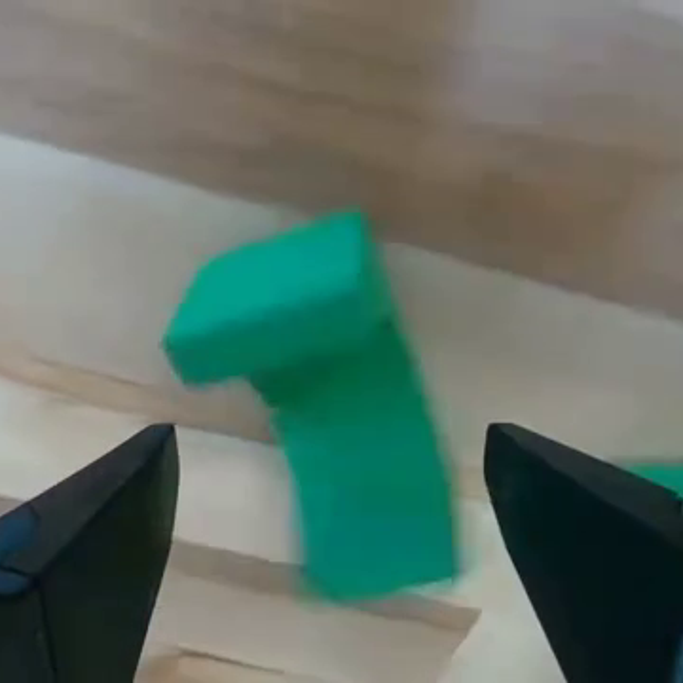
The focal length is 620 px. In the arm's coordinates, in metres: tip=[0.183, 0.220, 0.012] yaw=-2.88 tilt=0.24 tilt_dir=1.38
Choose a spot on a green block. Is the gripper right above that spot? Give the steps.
Green block: at (283, 323)
Going straight down, the gripper lands at: (342, 429)
Gap right in the image ≈ -0.010 m
Gap up in the image ≈ 0.026 m
Image right, in the arm's axes = (cos(yaw), sin(yaw)) = (cos(-2.88), sin(-2.88)) = (-0.966, -0.259)
Image up, in the arm's axes = (-sin(yaw), cos(yaw)) = (0.259, -0.966)
Move = gap right * image right + gap up * image up = -0.010 * (-0.966, -0.259) + 0.026 * (0.259, -0.966) = (0.016, -0.023) m
Goal = tip + move = (0.183, 0.220) + (0.016, -0.023) = (0.199, 0.197) m
Length of the move = sqrt(0.016^2 + (-0.023)^2) = 0.028 m
Lined up (within 0.02 m)? 0.028 >= 0.02, so no
